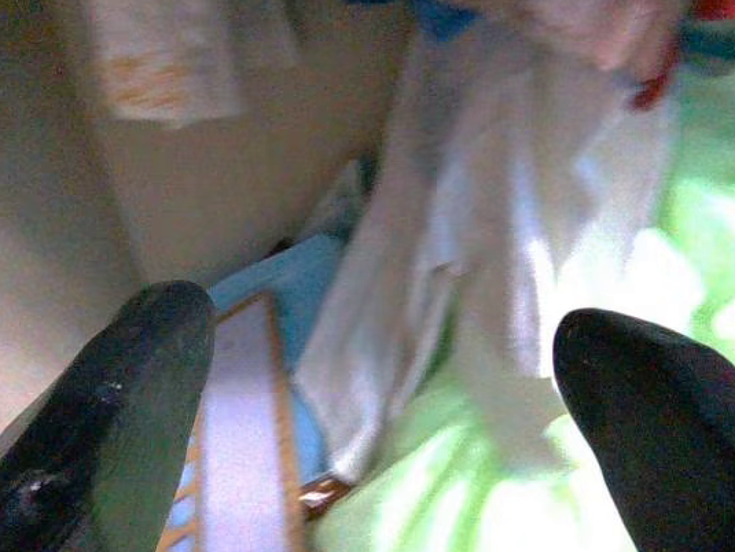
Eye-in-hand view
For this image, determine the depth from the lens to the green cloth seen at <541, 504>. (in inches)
Somewhere near 11.1 in.
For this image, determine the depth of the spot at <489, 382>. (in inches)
Around 11.6 in.
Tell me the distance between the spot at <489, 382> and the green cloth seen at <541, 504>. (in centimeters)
It's about 6.6 cm.
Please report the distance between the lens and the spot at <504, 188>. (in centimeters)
Looks like 24.2 cm.
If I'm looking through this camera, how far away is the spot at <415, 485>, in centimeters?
Depth: 32.8 cm.
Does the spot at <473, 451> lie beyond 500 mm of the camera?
Nope.
